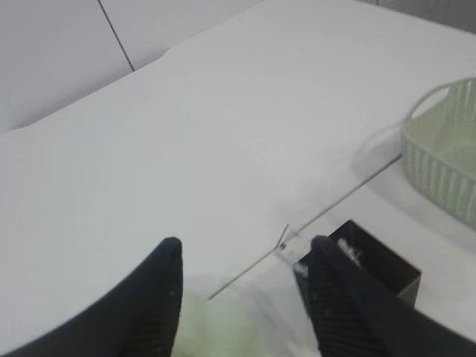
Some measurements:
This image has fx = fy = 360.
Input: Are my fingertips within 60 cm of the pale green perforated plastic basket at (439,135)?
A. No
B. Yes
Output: B
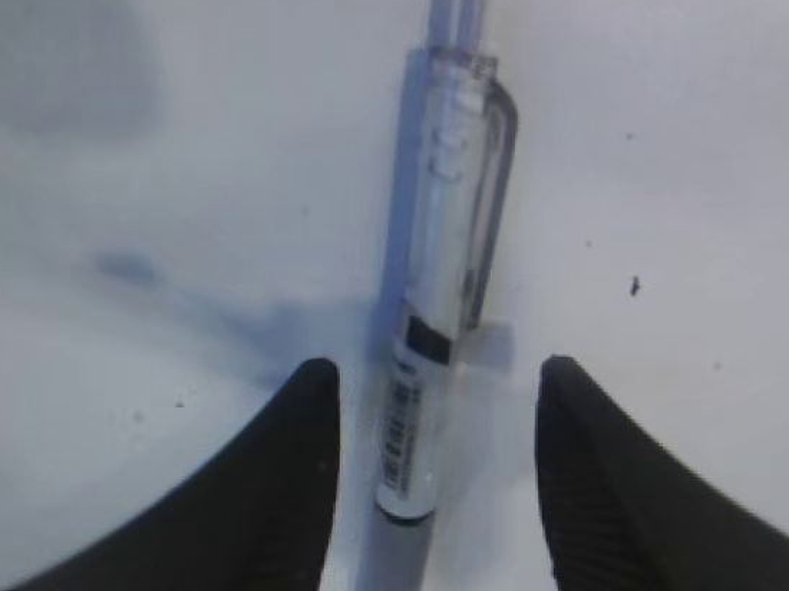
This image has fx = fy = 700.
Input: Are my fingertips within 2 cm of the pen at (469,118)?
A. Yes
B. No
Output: B
